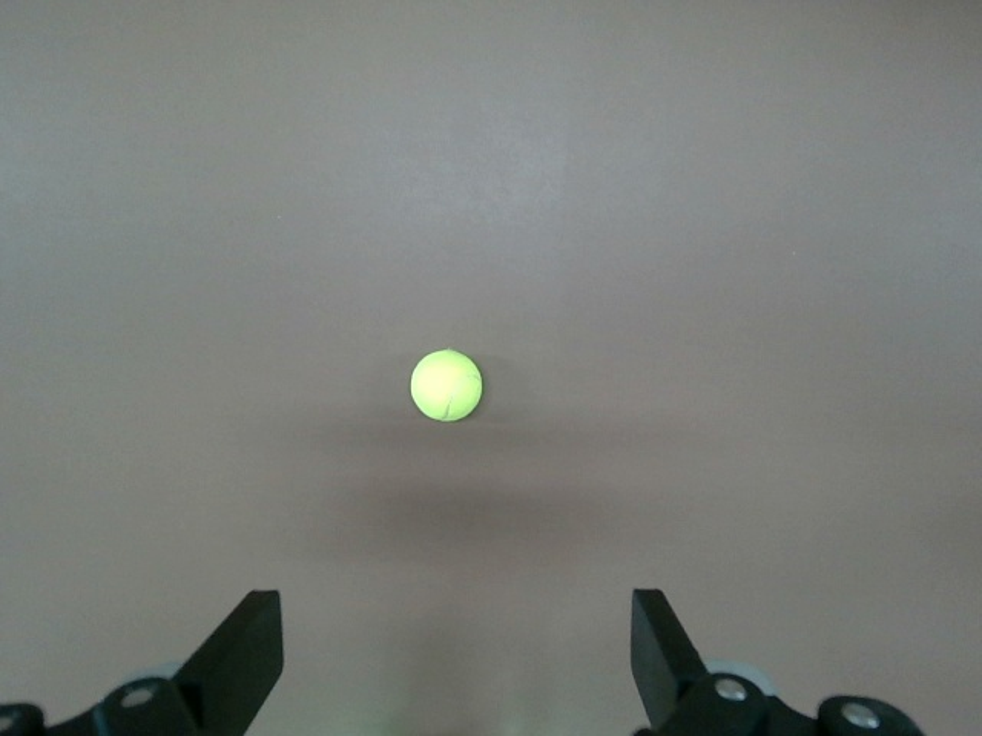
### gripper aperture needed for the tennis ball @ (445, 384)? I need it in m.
roughly 0.064 m

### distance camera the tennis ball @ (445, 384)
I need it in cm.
roughly 52.9 cm

